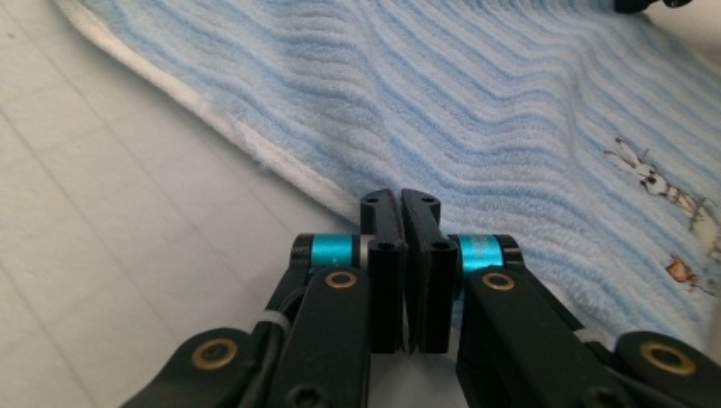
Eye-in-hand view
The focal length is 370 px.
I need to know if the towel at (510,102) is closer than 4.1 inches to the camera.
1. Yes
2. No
2
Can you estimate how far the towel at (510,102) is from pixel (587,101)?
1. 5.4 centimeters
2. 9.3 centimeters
1
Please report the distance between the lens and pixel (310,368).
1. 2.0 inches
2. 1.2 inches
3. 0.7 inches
1
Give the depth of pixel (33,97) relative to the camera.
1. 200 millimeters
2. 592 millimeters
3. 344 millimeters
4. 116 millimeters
4
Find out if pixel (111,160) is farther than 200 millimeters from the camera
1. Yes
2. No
2
